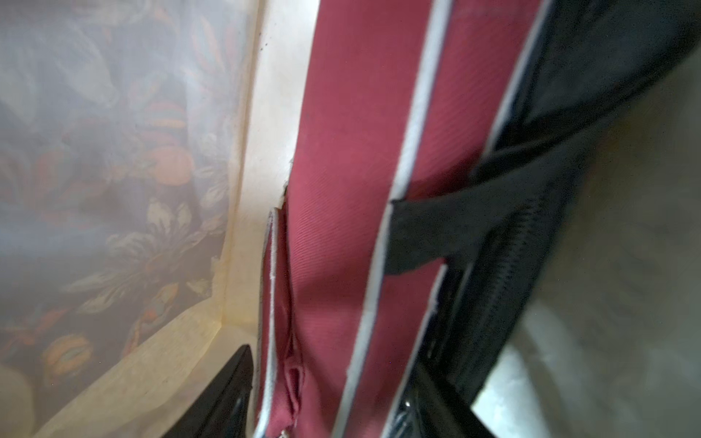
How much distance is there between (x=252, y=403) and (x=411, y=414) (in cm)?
5.2

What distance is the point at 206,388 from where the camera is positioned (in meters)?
0.07

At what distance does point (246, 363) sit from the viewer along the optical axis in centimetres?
8.1

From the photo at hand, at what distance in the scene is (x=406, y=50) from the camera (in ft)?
0.20

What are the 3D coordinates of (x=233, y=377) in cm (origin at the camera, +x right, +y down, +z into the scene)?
(-3.1, 4.4, 7.3)

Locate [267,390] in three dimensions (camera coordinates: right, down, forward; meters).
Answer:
(-0.023, 0.053, 0.081)

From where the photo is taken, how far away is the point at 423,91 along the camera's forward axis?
2.36 inches

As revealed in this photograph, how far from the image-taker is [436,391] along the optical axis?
6.7 centimetres

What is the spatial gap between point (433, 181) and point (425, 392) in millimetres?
54

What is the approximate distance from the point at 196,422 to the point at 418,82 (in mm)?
94

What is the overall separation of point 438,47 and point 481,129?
0.82 inches

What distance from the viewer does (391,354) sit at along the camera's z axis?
0.07m

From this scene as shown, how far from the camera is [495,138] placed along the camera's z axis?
61 millimetres

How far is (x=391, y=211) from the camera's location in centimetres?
6.4

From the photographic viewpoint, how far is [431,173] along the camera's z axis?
0.06 metres

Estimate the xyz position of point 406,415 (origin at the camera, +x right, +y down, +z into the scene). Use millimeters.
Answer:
(23, 60, 81)
